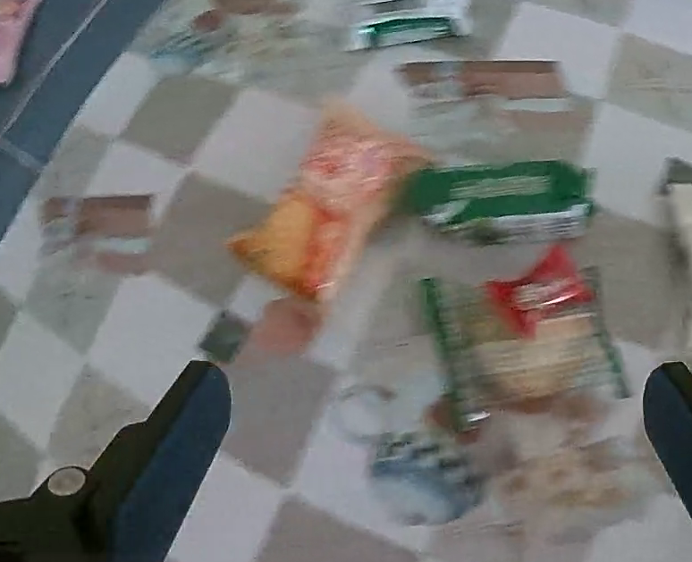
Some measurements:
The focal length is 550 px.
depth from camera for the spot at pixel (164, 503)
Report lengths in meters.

0.085 m

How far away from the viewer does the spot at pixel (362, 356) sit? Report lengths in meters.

0.251 m

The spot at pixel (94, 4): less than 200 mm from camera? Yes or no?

no

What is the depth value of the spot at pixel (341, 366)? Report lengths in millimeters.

252 mm

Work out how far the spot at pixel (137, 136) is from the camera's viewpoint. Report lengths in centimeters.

32.3 cm

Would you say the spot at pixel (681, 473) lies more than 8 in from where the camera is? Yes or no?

no

